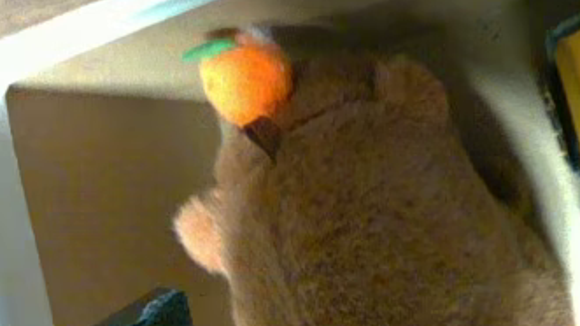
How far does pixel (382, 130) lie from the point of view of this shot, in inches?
About 4.6 inches from the camera.
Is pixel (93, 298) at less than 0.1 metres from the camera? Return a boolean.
False
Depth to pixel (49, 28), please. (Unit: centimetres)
It's about 11.3 centimetres away.
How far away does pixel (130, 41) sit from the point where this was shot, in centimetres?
Around 11.6 centimetres.
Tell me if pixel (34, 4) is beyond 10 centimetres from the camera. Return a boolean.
True
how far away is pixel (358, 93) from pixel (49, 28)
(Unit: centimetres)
It's about 6.2 centimetres.
